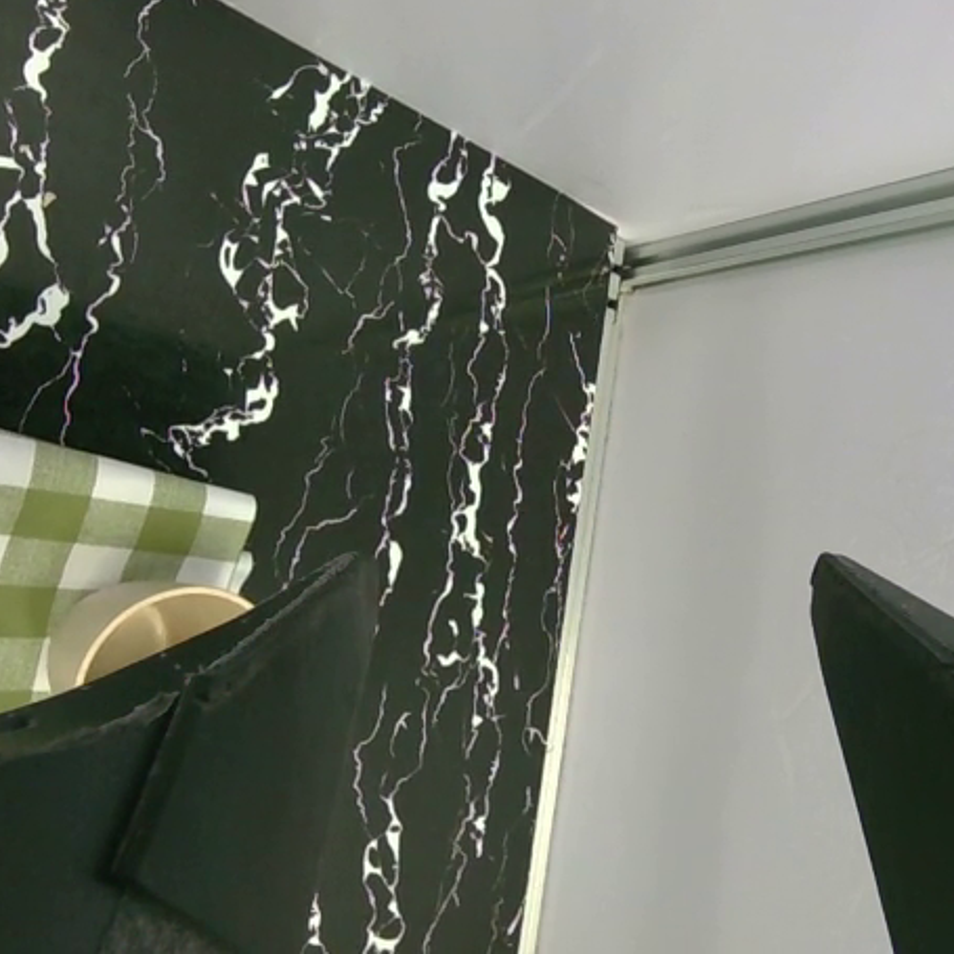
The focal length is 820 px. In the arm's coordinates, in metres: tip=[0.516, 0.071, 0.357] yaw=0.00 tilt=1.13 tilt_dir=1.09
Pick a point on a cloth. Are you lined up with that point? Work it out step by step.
Cloth: at (34, 525)
Where the gripper would land if lowered straight down: (108, 533)
Error right in the image ≈ -0.029 m
Error up in the image ≈ 0.004 m
Image right, in the arm's axes = (cos(yaw), sin(yaw)) = (cos(0.00), sin(0.00)) = (1.000, 0.000)
Image up, in the arm's axes = (-sin(yaw), cos(yaw)) = (0.000, 1.000)
Move = error right × image right + error up × image up = -0.029 × (1.000, 0.000) + 0.004 × (0.000, 1.000) = (-0.029, 0.004) m
New position = tip + move = (0.516, 0.071) + (-0.029, 0.004) = (0.487, 0.075) m
Distance to move = √((-0.029)² + 0.004²) = 0.029 m
Lined up (within 0.02 m)? 0.029 ≥ 0.02, so no
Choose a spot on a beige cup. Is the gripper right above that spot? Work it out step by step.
Beige cup: at (168, 619)
Where the gripper would land if lowered straight down: (108, 533)
Error right in the image ≈ 0.029 m
Error up in the image ≈ -0.043 m
Image right, in the arm's axes = (cos(yaw), sin(yaw)) = (cos(0.00), sin(0.00)) = (1.000, 0.000)
Image up, in the arm's axes = (-sin(yaw), cos(yaw)) = (0.000, 1.000)
Move = error right × image right + error up × image up = 0.029 × (1.000, 0.000) + (-0.043) × (0.000, 1.000) = (0.029, -0.043) m
New position = tip + move = (0.516, 0.071) + (0.029, -0.043) = (0.545, 0.028) m
Distance to move = √(0.029² + (-0.043)²) = 0.052 m
Lined up (within 0.02 m)? 0.052 ≥ 0.02, so no
